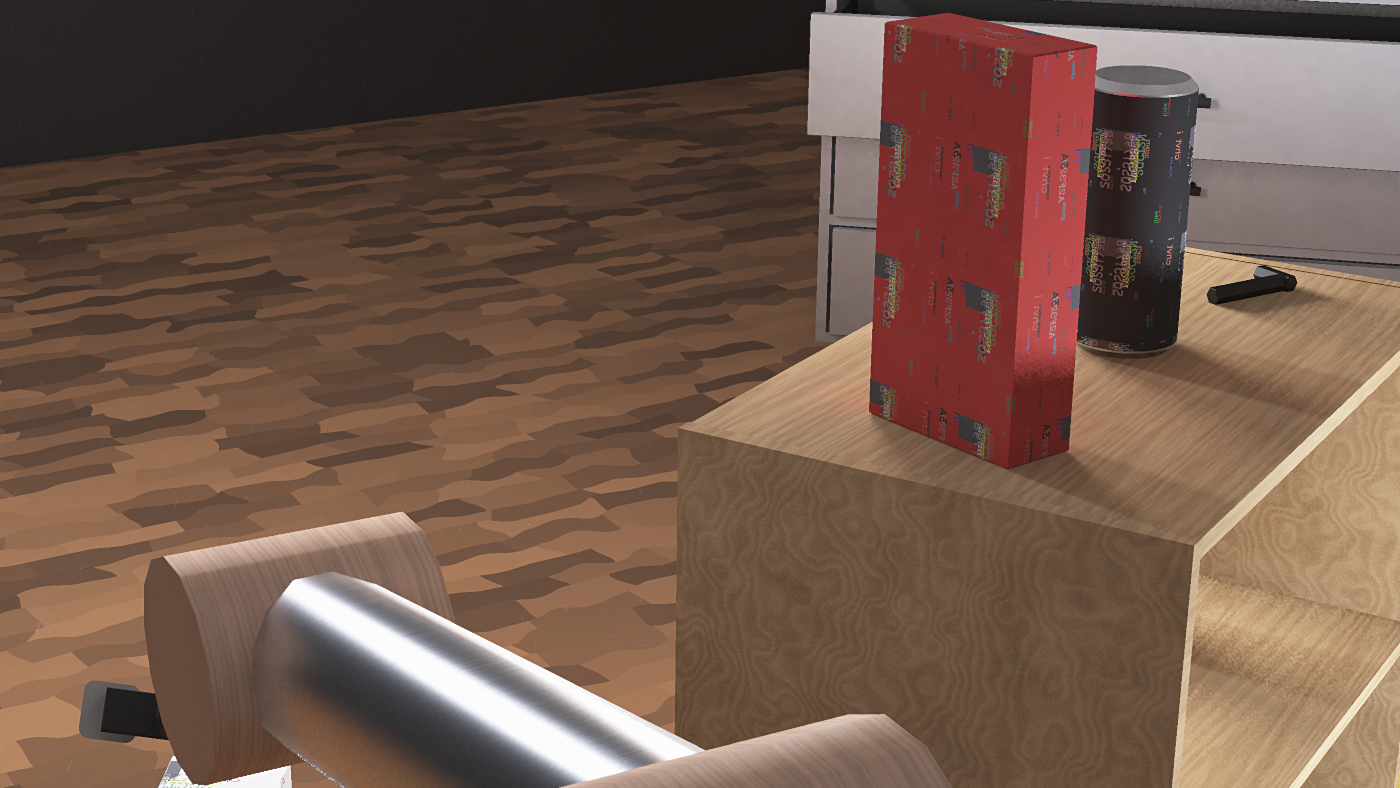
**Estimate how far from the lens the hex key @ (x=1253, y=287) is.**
1.23 m

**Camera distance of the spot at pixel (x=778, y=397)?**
1.08 m

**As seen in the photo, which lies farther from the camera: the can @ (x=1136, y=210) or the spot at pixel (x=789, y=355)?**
the spot at pixel (x=789, y=355)

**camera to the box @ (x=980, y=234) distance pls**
0.98 m

